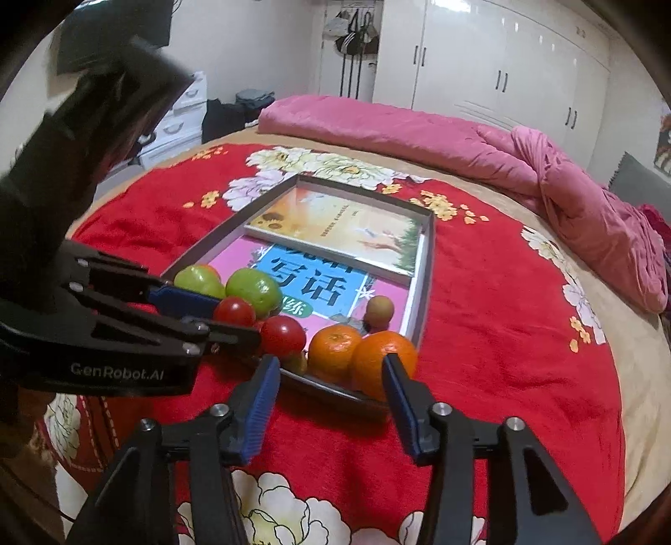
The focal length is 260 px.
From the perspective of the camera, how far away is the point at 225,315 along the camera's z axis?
15.5 centimetres

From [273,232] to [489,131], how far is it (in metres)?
1.114

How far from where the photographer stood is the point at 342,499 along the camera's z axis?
12.3cm

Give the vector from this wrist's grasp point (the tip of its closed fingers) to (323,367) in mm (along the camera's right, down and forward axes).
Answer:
(-7, 13, 37)

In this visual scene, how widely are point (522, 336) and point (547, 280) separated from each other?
147 mm

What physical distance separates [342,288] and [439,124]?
42.26 inches

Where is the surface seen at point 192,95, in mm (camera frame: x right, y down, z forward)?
(-815, -1147, 992)

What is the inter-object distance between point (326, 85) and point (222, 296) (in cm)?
354.0

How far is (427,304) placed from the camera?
0.685 feet

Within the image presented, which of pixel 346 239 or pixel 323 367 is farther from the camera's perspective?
pixel 346 239

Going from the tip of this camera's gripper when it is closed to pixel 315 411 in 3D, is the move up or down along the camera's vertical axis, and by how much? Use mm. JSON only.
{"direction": "down", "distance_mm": 47}

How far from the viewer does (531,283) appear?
0.278 meters

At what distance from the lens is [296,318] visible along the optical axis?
0.220 metres

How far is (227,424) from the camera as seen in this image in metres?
0.070

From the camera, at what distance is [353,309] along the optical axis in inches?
9.30

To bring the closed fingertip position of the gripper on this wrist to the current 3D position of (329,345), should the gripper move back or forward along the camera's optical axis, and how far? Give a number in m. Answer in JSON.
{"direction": "forward", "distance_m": 0.040}

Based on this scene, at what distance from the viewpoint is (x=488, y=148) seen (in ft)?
1.868

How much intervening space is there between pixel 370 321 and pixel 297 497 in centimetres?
15.2

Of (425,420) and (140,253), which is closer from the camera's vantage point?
(425,420)

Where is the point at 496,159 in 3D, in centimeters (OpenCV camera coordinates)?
(46.2, -37.9, 54.7)

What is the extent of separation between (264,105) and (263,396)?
2.358m

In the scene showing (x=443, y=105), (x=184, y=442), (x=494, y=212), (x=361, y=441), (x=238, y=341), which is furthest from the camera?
(x=443, y=105)

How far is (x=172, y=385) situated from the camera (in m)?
0.074

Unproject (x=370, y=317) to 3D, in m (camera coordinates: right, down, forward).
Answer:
(0.032, 0.021, 0.218)

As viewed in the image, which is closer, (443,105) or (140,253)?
(140,253)

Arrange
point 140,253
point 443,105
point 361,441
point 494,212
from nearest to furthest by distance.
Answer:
point 361,441, point 140,253, point 494,212, point 443,105

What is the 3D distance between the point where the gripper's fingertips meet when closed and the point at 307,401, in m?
0.062
